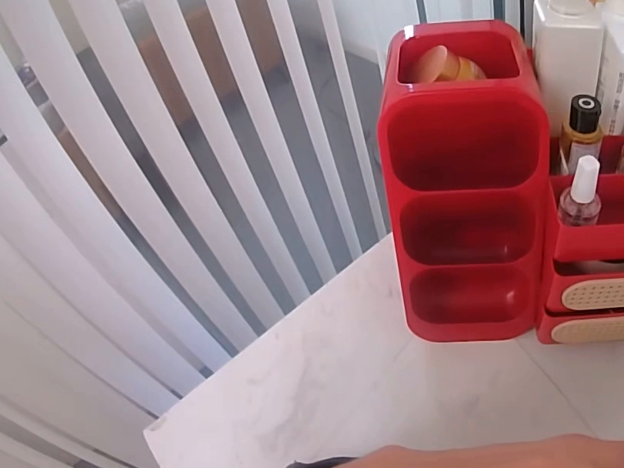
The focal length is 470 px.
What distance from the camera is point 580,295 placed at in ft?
1.063

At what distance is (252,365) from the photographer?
495 mm

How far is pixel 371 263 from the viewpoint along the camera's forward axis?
52.7 cm

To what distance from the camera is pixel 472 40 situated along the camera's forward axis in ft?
1.124

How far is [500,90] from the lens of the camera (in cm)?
29.4

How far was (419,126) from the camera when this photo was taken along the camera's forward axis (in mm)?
328
